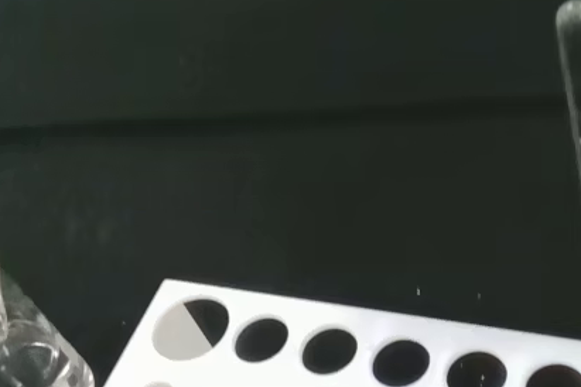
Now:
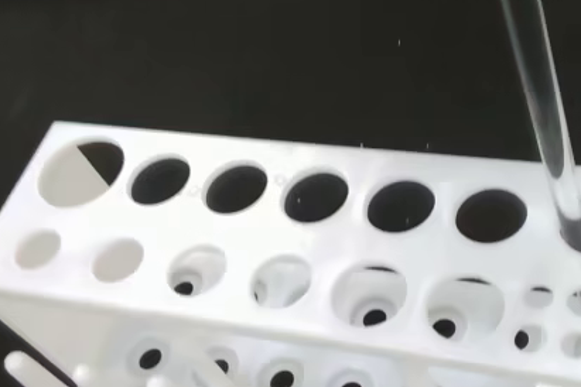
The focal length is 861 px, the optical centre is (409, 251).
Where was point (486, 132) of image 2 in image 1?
[534, 284]
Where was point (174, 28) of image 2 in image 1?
[248, 172]
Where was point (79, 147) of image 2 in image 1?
[185, 303]
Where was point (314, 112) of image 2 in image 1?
[376, 257]
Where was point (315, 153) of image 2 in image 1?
[400, 322]
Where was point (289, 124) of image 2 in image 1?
[353, 268]
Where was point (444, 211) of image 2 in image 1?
[515, 382]
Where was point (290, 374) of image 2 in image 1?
out of view
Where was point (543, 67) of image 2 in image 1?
out of view
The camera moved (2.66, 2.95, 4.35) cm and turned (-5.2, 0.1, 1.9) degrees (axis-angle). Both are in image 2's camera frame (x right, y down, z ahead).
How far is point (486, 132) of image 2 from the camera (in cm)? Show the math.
In image 1: (534, 284)
Lens distortion: small
Corrected for the turn = (534, 284) rotated by (5.2, -0.1, -1.9) degrees = (532, 202)
Shift in y = 202 - 132 = 70 px
Pixels from centre = 202 - 251 = -49 px
Depth = (focal length * move down - pixels from centre * move ahead) / shift = (861 * 2.95 - (-49) * 4.35) / 70 = (2539.95 - (-213.15)) / 70 = 2753.1 / 70 = 39.3 cm
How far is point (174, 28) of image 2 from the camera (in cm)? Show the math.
In image 1: (248, 172)
Lens distortion: small
Corrected for the turn = (248, 172) rotated by (5.2, -0.1, -1.9) degrees = (241, 98)
Shift in y = 98 - 28 = 70 px
Pixels from centre = 98 - 251 = -153 px
Depth = (focal length * move down - pixels from centre * move ahead) / shift = (861 * 2.95 - (-153) * 4.35) / 70 = (2539.95 - (-665.55)) / 70 = 3205.5 / 70 = 45.8 cm
